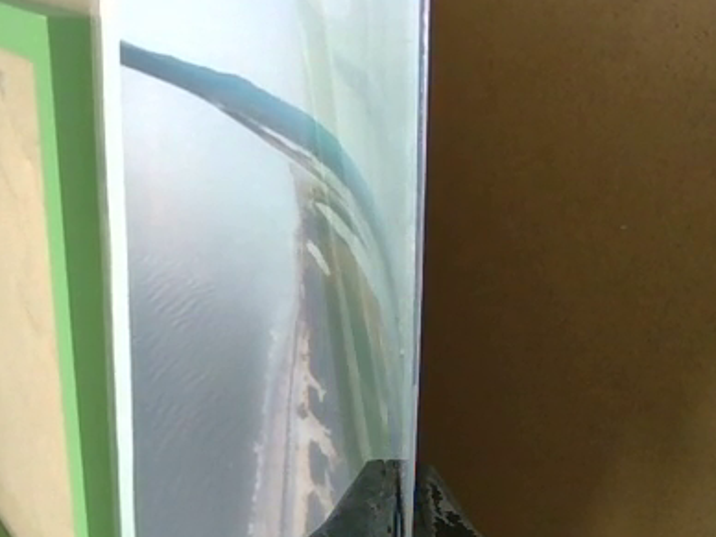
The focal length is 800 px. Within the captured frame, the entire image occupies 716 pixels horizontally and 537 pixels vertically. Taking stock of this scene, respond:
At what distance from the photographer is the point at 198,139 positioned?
25.5 centimetres

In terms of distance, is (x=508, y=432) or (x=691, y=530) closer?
(x=691, y=530)

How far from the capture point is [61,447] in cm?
50.0

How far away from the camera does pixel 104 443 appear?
0.41 metres

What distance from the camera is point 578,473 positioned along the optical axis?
0.598 feet

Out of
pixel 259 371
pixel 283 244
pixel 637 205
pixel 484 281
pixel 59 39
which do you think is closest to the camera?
pixel 637 205

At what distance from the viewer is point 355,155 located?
7.91 inches

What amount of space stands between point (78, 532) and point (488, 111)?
1.188 ft

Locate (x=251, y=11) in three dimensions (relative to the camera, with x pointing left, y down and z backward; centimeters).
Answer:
(2.8, -6.9, -22.7)

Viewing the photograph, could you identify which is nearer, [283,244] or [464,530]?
[464,530]

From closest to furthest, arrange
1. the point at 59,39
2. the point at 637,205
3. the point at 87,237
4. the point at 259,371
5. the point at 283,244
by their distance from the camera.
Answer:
the point at 637,205 < the point at 283,244 < the point at 259,371 < the point at 59,39 < the point at 87,237

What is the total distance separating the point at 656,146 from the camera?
156 mm

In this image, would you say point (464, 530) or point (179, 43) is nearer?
point (464, 530)

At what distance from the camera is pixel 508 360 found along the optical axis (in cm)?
19.4

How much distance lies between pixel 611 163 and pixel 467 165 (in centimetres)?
4.0

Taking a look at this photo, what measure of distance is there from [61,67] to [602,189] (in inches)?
10.22

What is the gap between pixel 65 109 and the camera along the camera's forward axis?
0.35m

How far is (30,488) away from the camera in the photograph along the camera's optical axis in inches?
22.63

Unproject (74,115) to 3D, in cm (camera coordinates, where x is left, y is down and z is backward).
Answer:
(12.0, -6.5, -35.7)

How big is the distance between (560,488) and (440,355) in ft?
0.16

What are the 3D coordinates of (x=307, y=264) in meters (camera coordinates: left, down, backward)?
(0.014, -0.001, -0.225)

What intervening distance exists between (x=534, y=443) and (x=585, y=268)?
0.05 metres

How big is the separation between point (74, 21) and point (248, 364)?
0.18m
